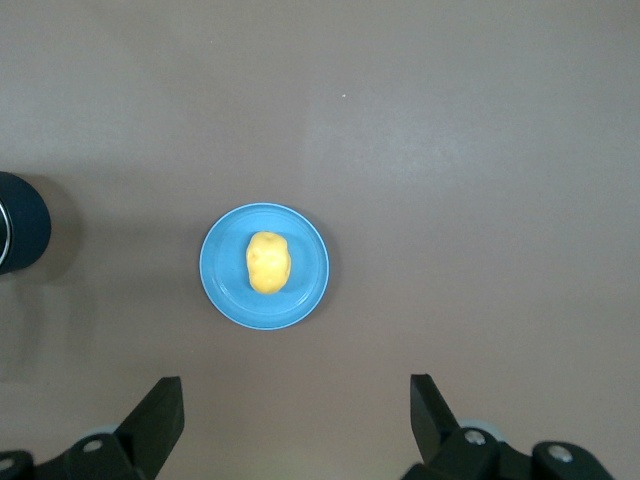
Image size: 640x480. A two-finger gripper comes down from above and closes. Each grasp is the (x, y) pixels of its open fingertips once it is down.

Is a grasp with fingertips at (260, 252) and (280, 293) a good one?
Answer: No

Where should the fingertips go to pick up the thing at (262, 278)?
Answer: [[243, 261], [297, 261]]

